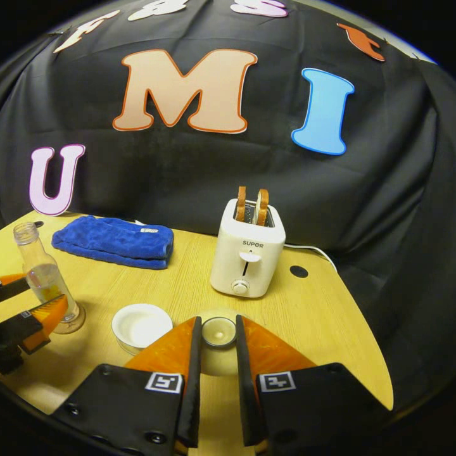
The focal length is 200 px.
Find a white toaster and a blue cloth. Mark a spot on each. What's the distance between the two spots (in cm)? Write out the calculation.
White toaster: at (249, 242), depth ~ 34.2 cm
Blue cloth: at (108, 239), depth ~ 47.4 cm
Offset across the image ~ 34.1 cm
Depth offset = 47.4 - 34.2 = 13.2 cm
Total distance = sqrt(offset across the image**2 + depth offset**2) = sqrt(34.1**2 + 13.2**2) = 36.6 cm
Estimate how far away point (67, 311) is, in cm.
24.3
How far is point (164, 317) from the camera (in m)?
0.272
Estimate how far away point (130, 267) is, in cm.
44.3
